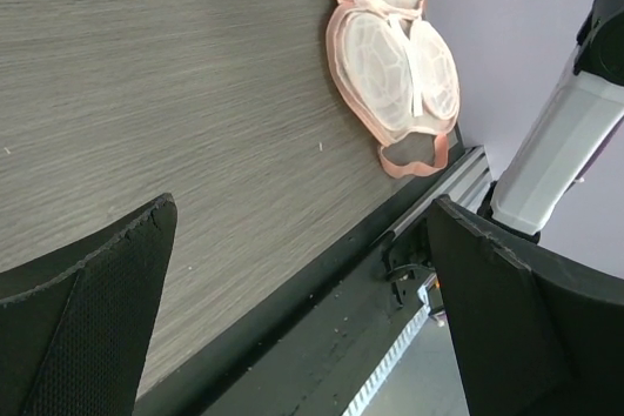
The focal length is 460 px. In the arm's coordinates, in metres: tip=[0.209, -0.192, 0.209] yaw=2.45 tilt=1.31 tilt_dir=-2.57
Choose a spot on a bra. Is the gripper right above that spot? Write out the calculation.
Bra: at (391, 66)
Spot straight below the gripper: (58, 236)
Error right in the picture: about 0.340 m
Error up in the picture: about 0.224 m
Picture right, in the arm's axes = (cos(yaw), sin(yaw)) = (cos(2.45), sin(2.45)) = (-0.770, 0.638)
Picture up, in the arm's axes = (-sin(yaw), cos(yaw)) = (-0.638, -0.770)
Move = error right * picture right + error up * picture up = 0.340 * (-0.770, 0.638) + 0.224 * (-0.638, -0.770) = (-0.405, 0.044) m
New position = tip + move = (0.209, -0.192) + (-0.405, 0.044) = (-0.196, -0.148) m
Distance to move = sqrt((-0.405)^2 + 0.044^2) = 0.407 m
Lined up (within 0.02 m)? 0.407 >= 0.02, so no
